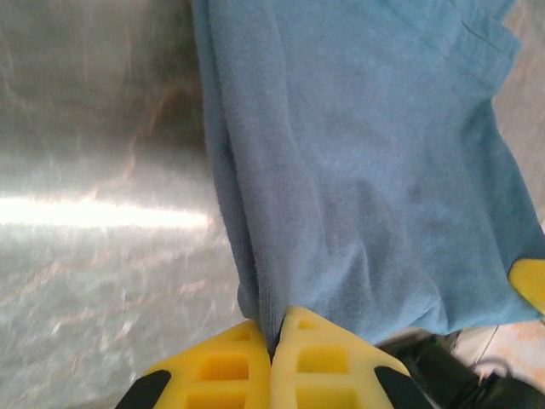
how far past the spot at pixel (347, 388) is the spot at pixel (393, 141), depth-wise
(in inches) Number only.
6.1
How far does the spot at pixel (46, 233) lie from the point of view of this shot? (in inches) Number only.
5.2
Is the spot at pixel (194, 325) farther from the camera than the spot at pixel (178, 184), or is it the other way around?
spot at pixel (194, 325)
